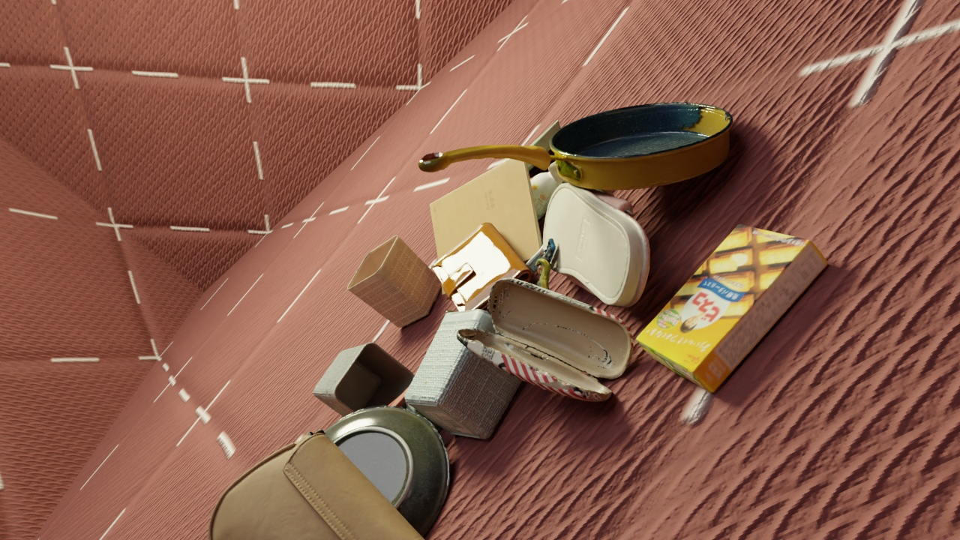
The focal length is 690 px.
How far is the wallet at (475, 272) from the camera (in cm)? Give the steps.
Edges: (443, 294), (508, 243)
Physical size ≈ 11.0 cm
Size in pixels = √((508 - 443)² + (294 - 243)²) = 83 px
Depth = focal length × physical size / size in pixels = 690 × 11.0 / 83 = 91.4 cm
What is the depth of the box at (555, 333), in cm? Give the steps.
Edges: (456, 332), (611, 395)
Physical size ≈ 15.7 cm
Size in pixels = √((611 - 456)² + (395 - 332)²) = 167 px
Depth = focal length × physical size / size in pixels = 690 × 15.7 / 167 = 64.9 cm
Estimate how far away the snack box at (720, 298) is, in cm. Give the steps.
Edges: (794, 236), (673, 370)
Physical size ≈ 14.9 cm
Size in pixels = √((794 - 673)² + (370 - 236)²) = 181 px
Depth = focal length × physical size / size in pixels = 690 × 14.9 / 181 = 56.8 cm
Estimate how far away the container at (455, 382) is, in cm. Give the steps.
Edges: (489, 314), (435, 423)
Physical size ≈ 13.2 cm
Size in pixels = √((489 - 435)² + (423 - 314)²) = 122 px
Depth = focal length × physical size / size in pixels = 690 × 13.2 / 122 = 74.7 cm
